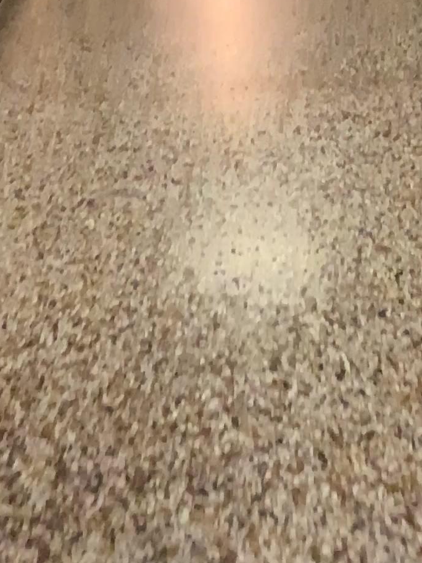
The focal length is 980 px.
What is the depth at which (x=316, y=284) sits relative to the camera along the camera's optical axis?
248cm

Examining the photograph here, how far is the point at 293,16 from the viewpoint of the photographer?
4334 millimetres

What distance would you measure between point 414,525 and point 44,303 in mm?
1134

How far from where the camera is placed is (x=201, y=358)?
7.39 ft

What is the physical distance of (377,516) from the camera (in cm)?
181

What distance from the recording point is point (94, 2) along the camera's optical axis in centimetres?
469

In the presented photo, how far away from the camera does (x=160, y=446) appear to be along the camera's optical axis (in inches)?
79.4

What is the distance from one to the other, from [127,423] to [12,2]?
3.25m

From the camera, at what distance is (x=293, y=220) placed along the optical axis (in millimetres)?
2768

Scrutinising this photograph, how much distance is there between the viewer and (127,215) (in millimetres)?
2865

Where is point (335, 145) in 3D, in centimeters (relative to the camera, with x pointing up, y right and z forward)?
(44, 41, 317)

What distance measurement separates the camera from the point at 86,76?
12.7ft

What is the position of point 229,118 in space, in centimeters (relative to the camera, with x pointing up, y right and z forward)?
(57, 6, 342)

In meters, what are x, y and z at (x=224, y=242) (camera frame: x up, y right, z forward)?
(0.10, 0.04, 2.69)
